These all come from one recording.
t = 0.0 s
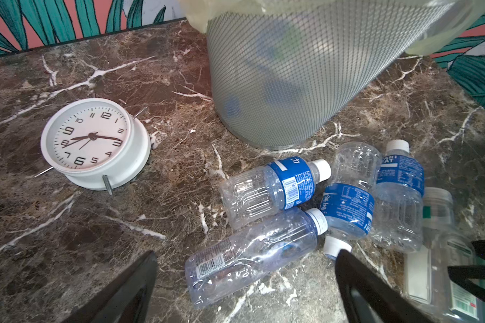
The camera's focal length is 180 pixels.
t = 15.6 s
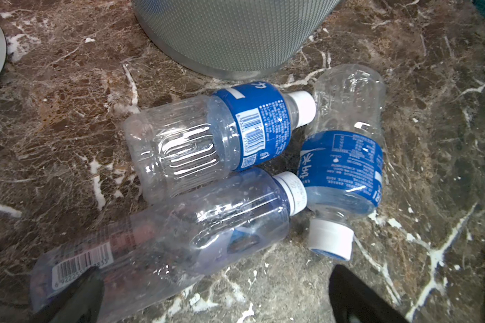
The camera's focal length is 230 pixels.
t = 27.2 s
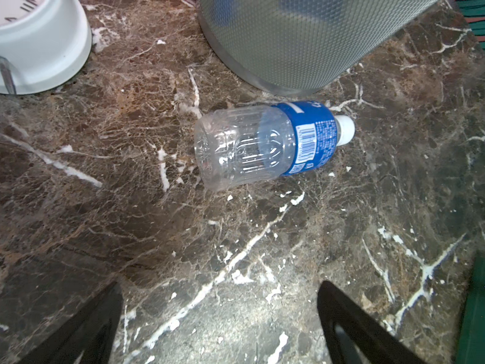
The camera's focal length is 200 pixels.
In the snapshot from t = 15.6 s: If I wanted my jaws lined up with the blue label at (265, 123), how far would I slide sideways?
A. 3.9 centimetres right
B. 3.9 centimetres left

A. 3.9 centimetres right

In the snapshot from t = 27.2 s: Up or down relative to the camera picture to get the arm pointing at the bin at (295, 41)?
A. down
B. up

B. up

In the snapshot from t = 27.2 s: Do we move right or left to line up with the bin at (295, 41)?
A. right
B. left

A. right

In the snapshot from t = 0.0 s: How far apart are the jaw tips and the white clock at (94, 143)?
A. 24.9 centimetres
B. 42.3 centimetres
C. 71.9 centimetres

A. 24.9 centimetres

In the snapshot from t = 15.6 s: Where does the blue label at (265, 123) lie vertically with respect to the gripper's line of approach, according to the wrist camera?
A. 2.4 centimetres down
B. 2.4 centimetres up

B. 2.4 centimetres up

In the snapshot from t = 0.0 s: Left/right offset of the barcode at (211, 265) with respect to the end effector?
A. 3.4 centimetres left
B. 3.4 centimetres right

A. 3.4 centimetres left

